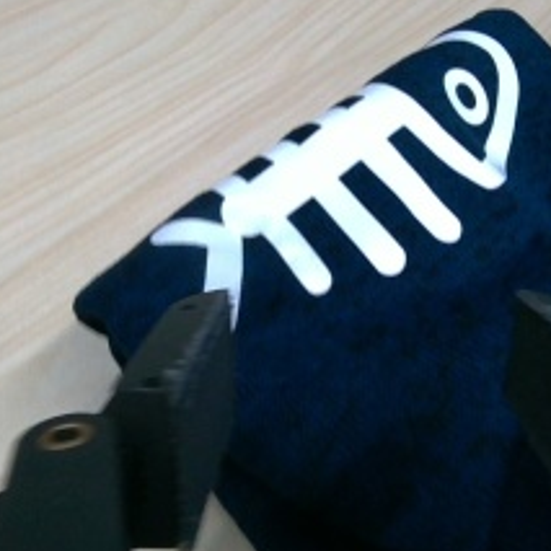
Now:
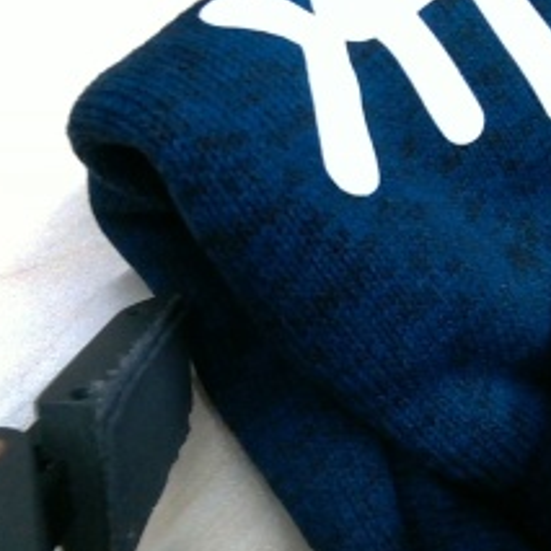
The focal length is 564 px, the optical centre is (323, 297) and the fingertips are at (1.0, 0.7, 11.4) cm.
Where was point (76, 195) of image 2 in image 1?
[59, 336]
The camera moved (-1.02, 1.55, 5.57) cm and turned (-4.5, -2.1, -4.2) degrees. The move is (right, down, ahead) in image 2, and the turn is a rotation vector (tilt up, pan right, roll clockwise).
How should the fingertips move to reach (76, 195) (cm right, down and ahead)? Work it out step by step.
Match in image 1: (59, 336)
Lens distortion: small
Corrected for the turn = (59, 336) rotated by (4.5, 2.1, 4.2) degrees = (84, 273)
Parallax in y = 273 − 195 = 78 px
Pixels from centre = 273 − 297 = -24 px
Depth = (focal length × move down − pixels from centre × move ahead) ÷ parallax = (564 × 1.55 − (-24) × 5.57) ÷ 78 = (874.2 − (-133.68)) ÷ 78 = 1007.88 ÷ 78 = 12.9 cm
Right of the camera = (x − centre x) × depth ÷ focal length = (76 − 323) × 12.9 ÷ 564 = -5.6 cm
Down from the camera = (y − centre y) × depth ÷ focal length = (195 − 297) × 12.9 ÷ 564 = -2.3 cm
From the fingertips = (right, down, depth) − fingertips = (-5.6, -2.3, 12.9) − (1.0, 0.7, 11.4) = (-6.6, -3.0, 1.5) cm
Would closing now pinch that exact spot? no
